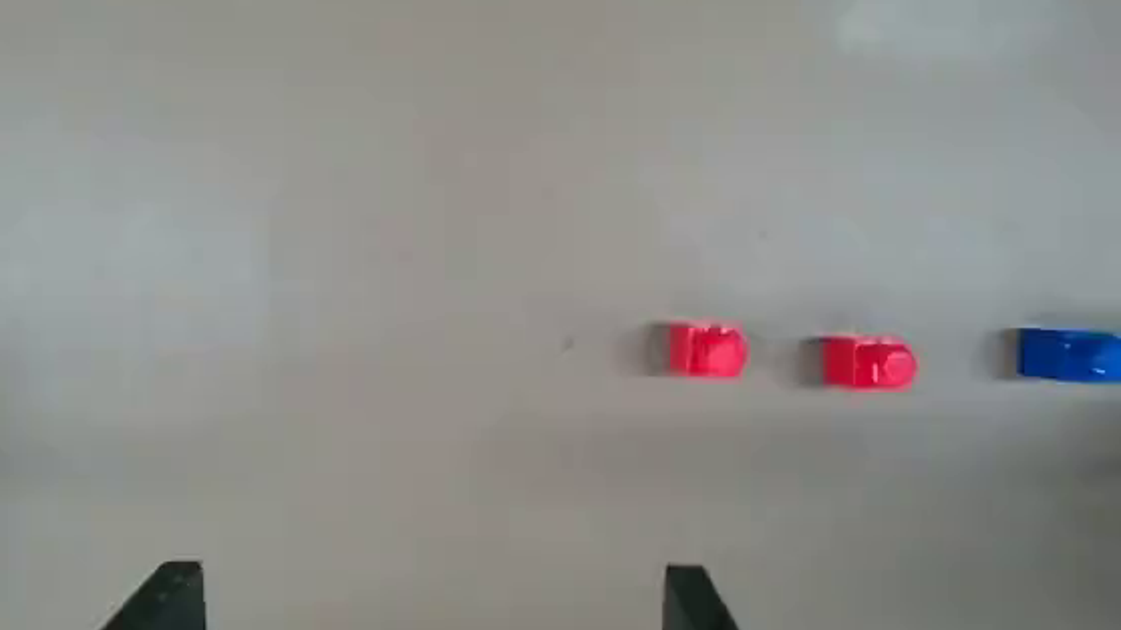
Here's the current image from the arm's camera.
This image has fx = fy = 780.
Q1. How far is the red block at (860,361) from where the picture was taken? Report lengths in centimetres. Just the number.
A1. 49.2

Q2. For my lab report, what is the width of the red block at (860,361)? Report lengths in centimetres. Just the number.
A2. 3.2

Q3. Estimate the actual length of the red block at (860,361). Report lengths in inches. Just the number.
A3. 2.1

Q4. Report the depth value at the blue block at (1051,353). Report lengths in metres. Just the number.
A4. 0.527

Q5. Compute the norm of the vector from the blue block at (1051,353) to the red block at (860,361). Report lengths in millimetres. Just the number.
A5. 153

